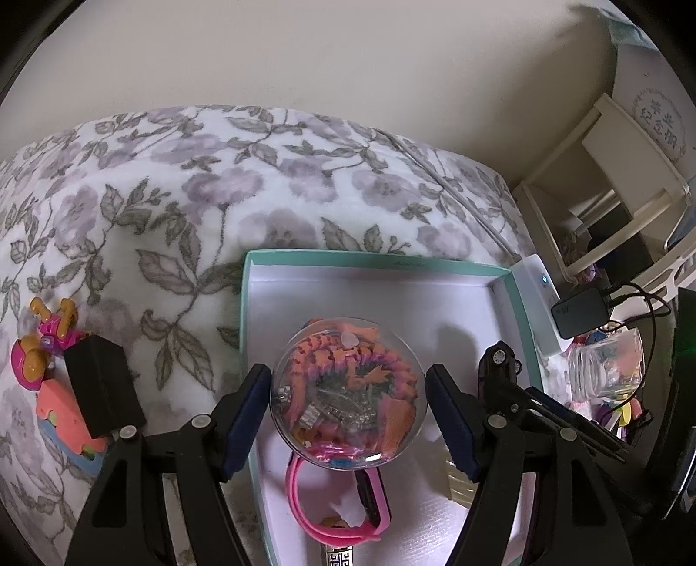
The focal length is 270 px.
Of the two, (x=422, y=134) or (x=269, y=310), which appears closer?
(x=269, y=310)

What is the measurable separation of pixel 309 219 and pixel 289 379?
0.140 metres

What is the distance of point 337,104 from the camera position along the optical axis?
275 millimetres

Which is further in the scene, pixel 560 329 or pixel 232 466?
pixel 560 329

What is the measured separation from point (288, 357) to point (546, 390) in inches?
10.75

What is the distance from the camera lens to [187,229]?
6.65 inches

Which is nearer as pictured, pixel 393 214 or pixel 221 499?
pixel 221 499

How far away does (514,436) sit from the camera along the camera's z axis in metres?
0.061

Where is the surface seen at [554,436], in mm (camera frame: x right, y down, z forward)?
(72, 47, 62)

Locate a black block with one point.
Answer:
(102, 387)

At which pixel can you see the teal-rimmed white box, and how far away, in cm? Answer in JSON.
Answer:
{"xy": [374, 257], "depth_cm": 17.6}

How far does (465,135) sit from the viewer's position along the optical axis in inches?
12.90

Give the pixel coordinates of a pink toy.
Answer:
(39,348)

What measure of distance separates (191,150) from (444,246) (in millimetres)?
268

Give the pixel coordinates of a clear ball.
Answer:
(348, 387)

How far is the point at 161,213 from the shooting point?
0.167 metres

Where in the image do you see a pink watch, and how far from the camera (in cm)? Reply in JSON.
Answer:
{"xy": [335, 513], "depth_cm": 12.6}

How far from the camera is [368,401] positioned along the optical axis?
0.102 m

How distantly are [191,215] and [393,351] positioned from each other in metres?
0.177

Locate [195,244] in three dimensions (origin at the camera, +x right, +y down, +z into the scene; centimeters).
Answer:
(-10.9, -4.0, 16.8)

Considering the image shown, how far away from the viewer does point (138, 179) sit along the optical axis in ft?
0.556

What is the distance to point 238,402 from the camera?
0.082m
